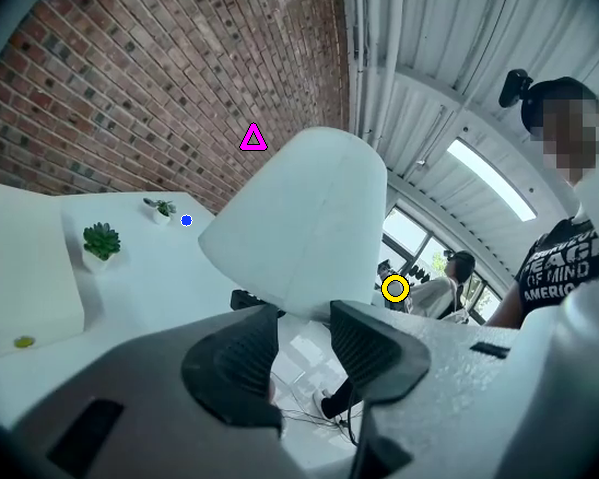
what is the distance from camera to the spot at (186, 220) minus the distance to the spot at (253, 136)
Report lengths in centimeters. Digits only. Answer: -39.0
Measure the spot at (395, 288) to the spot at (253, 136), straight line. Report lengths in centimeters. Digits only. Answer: 125.1
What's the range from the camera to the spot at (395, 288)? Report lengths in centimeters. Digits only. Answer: 30.0
